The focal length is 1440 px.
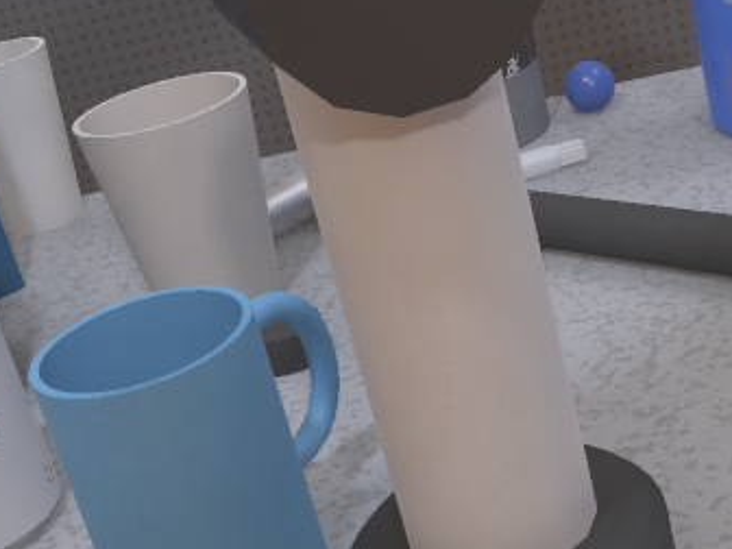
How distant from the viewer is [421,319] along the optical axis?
13.60 inches

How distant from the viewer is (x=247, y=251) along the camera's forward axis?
2.097 ft

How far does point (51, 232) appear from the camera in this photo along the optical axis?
2.746 feet

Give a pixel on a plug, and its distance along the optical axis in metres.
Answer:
(552, 157), 0.720 metres

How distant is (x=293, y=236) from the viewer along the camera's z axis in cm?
73.6

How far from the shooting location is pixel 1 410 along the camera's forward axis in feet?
1.67

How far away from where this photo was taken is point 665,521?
385 millimetres
